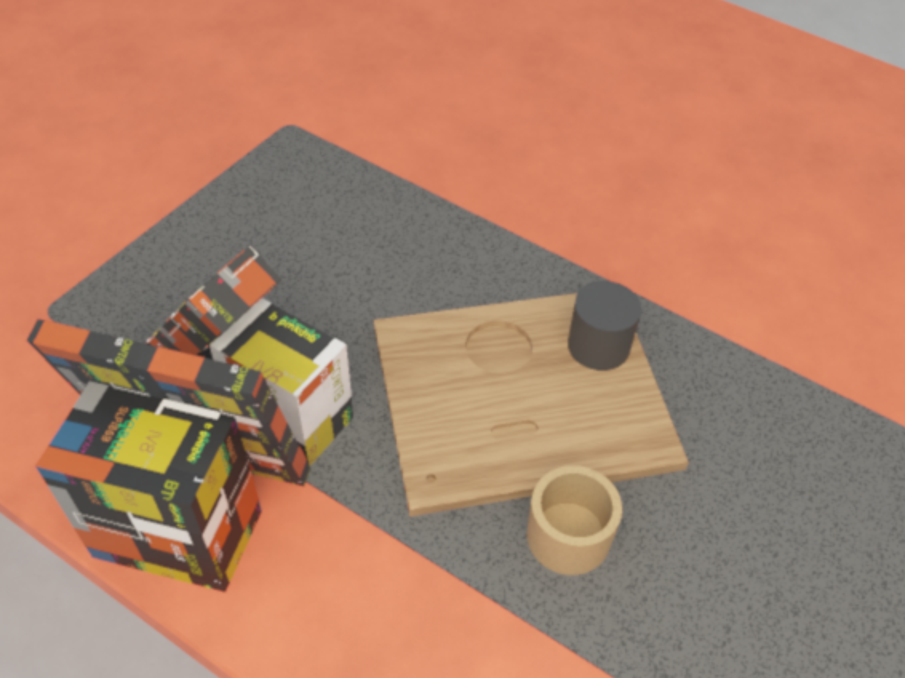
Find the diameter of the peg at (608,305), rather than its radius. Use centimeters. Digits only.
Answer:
4.2
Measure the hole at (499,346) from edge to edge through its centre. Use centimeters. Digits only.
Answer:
4.4
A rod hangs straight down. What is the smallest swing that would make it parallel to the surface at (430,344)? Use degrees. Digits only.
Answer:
90
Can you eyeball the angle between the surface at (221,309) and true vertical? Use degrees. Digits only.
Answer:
54
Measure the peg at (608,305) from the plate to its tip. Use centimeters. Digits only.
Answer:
4.0
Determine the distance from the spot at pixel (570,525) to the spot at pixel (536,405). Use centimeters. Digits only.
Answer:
8.1
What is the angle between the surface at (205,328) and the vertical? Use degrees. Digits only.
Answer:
1
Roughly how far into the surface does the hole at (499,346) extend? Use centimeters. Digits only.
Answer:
0.6
